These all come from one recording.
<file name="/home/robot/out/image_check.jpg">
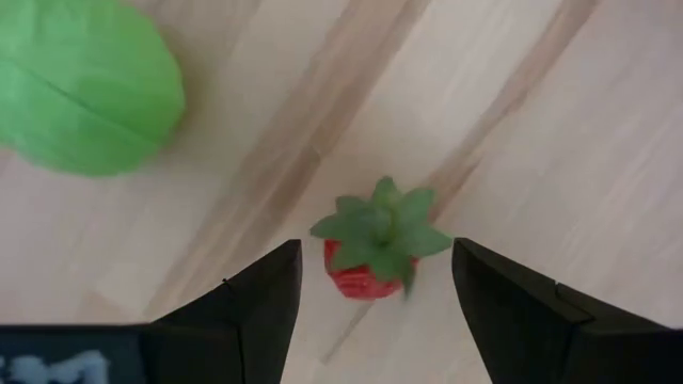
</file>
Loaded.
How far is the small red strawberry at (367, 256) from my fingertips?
Approximately 1.5 cm.
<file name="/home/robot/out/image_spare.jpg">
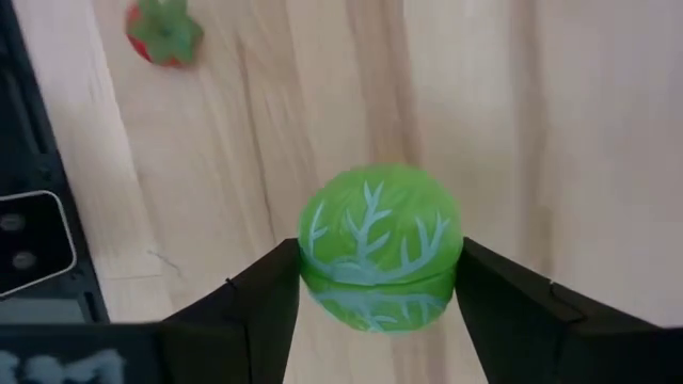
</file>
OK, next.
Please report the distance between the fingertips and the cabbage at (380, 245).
The cabbage at (380, 245) is 1.9 cm away.
